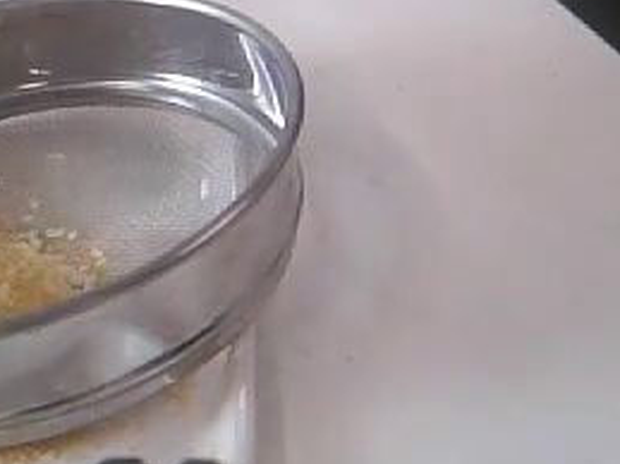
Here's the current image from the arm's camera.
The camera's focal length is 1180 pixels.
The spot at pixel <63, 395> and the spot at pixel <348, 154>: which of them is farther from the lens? the spot at pixel <348, 154>
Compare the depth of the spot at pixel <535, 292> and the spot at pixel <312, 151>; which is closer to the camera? the spot at pixel <535, 292>
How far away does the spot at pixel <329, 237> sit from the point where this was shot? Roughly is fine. 42 cm
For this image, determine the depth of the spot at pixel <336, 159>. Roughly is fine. 45 cm
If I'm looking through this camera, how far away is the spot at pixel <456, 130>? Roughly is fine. 46 cm
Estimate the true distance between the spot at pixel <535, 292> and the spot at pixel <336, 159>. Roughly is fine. 10 cm
